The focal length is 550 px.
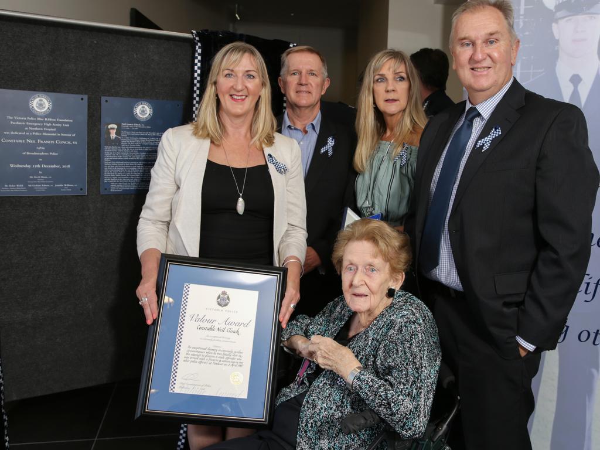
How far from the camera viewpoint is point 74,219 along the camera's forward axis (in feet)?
9.65

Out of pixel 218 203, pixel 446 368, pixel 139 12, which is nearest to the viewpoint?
pixel 446 368

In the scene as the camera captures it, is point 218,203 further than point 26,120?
No

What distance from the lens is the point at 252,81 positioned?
236 centimetres

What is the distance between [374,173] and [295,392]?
111 cm

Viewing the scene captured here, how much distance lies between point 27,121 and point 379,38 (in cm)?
607

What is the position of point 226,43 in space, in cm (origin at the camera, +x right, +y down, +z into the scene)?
(-40, -98, 298)

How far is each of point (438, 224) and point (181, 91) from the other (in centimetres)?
173

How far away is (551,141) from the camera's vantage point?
5.77 ft

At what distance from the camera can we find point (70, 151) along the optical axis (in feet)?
9.39

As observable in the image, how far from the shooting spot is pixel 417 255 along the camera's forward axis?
211 cm

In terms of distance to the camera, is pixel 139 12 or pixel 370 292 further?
pixel 139 12

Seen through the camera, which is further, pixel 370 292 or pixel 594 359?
pixel 594 359

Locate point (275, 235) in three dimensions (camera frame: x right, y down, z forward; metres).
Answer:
(-0.11, 0.04, 2.36)

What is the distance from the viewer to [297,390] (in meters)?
2.05

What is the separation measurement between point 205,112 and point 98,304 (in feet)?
4.48

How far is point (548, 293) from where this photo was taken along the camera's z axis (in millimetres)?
1756

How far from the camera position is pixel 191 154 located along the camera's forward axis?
2.27 metres

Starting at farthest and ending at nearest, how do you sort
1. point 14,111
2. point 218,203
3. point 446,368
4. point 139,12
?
point 139,12
point 14,111
point 218,203
point 446,368

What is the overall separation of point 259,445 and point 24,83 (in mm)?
2060

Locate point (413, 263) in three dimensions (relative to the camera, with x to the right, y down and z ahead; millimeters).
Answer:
(453, 152, 2184)

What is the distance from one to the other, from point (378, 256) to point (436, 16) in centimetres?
609

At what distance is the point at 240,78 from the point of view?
2.34 meters
